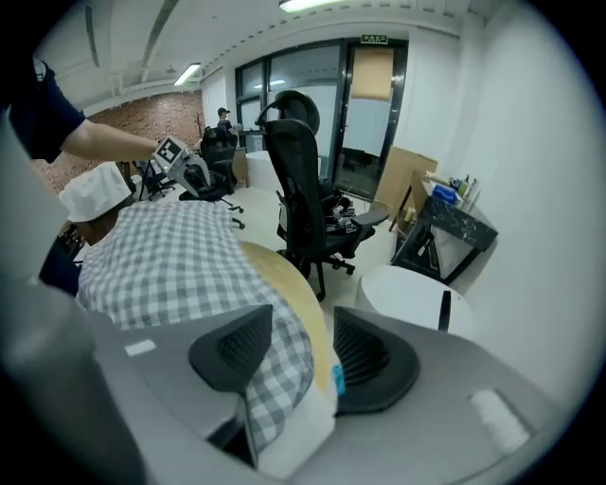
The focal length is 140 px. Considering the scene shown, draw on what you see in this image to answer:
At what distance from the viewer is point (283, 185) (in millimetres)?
827

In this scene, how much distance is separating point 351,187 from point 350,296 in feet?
6.770

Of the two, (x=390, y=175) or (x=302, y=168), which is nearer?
(x=302, y=168)

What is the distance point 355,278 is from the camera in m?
1.208

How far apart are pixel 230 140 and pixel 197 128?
10.711 ft

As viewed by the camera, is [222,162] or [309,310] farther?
[222,162]

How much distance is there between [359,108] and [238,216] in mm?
2442

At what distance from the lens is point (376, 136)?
1.792m

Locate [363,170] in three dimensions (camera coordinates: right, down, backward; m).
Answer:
(1.018, -1.153, -2.222)

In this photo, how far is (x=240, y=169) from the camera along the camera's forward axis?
91.52 inches

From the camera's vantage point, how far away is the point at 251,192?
243.3cm

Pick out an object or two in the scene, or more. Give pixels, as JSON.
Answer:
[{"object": "cloth", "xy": [180, 265]}, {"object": "pillow", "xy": [298, 431]}]

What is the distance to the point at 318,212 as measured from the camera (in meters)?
0.583

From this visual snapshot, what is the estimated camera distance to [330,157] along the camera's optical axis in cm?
233.7

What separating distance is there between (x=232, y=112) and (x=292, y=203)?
3.916 metres

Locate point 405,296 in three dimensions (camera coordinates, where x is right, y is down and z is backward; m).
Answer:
(0.495, 0.291, -0.579)

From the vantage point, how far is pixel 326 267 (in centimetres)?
128.8

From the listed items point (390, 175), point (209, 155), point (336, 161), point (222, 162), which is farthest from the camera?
point (336, 161)
